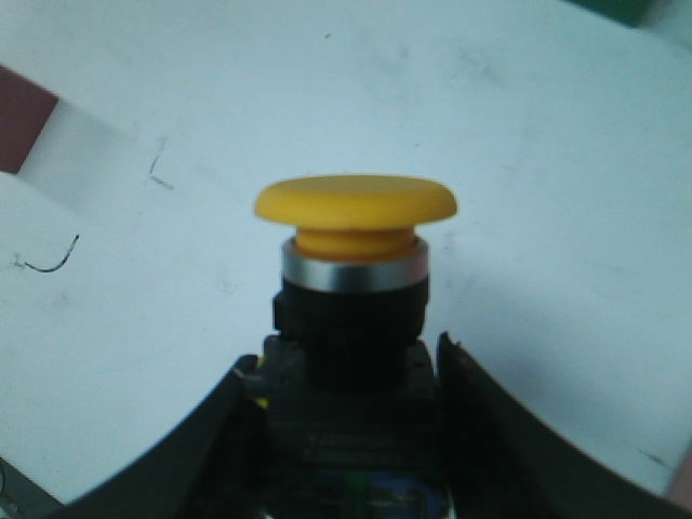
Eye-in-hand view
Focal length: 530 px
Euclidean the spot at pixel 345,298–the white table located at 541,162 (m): 0.23
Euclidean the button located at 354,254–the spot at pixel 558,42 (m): 0.25
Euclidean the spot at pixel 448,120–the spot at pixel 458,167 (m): 0.03
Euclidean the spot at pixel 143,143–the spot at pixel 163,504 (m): 0.30
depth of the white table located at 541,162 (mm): 285
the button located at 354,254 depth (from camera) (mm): 93
